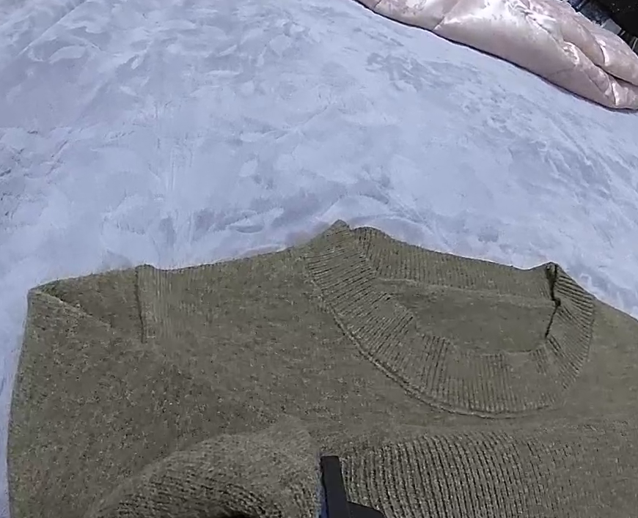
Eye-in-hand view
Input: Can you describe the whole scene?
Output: A brownish-green sweater with a ribbed round collar is laid out on a plush, pale lavender surface, with part of it folded over at the bottom. A glossy pink, puffy piece of fabric sits in the top right corner. A small black piece, possibly part of the gripper, is visible at the bottom edge.
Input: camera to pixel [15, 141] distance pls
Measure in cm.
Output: 19.6
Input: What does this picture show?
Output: An olive-brown knit sweater lies on a soft, pale lavender cover, with a shiny pink quilted fabric item near the top right.
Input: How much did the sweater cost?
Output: Can't tell from the photo.
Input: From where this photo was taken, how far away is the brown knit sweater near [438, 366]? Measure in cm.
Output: 19.3
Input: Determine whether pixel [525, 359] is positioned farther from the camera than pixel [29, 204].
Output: yep
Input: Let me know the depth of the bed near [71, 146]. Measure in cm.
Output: 21.0
